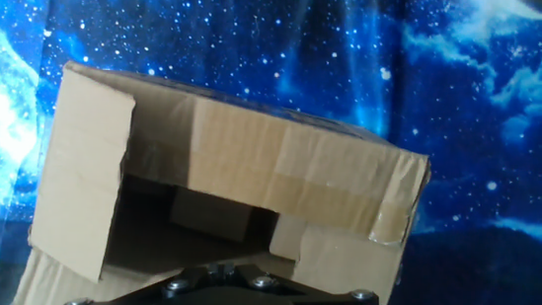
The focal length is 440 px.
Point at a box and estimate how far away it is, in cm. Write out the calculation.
Position in the image: (299, 166)
Edge pixels: (38, 193), (395, 276)
Apparent size = √((395 - 38)² + (276 - 193)²) = 367 px
Real size ≈ 21.0 cm
Depth = focal length · real size / apparent size = 440 · 21.0 / 367 = 25.2 cm
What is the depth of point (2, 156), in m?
0.40
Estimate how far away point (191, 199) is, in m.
0.33
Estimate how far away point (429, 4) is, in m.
0.37
